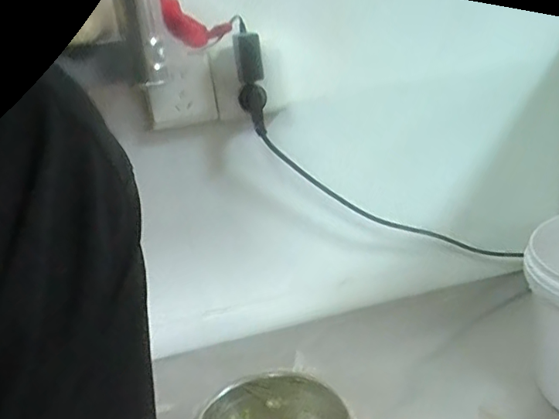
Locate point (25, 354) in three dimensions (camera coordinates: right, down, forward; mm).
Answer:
(-82, 47, 177)

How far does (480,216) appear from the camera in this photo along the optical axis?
813mm

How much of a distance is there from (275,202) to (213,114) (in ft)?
0.514

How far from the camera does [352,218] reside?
2.608 ft

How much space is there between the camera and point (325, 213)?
799 millimetres

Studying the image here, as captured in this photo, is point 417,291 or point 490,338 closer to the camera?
point 490,338

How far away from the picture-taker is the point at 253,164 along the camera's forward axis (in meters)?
0.750

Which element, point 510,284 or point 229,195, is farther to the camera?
point 510,284

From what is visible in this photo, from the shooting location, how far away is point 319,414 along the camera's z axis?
625mm

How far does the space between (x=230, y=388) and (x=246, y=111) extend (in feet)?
1.094

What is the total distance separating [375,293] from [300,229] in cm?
18.2

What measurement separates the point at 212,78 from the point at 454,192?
361mm

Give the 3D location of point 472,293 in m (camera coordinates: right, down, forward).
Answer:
(0.318, 0.138, 0.909)

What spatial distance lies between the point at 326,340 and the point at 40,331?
702mm

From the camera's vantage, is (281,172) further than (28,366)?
Yes

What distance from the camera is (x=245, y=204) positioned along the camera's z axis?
0.790 m

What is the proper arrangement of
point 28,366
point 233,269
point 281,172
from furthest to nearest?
point 233,269 > point 281,172 > point 28,366

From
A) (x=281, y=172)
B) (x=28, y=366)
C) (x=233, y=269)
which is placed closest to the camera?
(x=28, y=366)

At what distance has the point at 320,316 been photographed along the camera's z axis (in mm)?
883

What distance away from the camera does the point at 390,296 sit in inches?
35.73

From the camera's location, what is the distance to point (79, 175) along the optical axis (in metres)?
0.194

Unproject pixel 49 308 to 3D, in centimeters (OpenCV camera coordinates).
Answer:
(-7.6, 3.2, 18.2)

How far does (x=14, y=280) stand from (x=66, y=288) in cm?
1.7
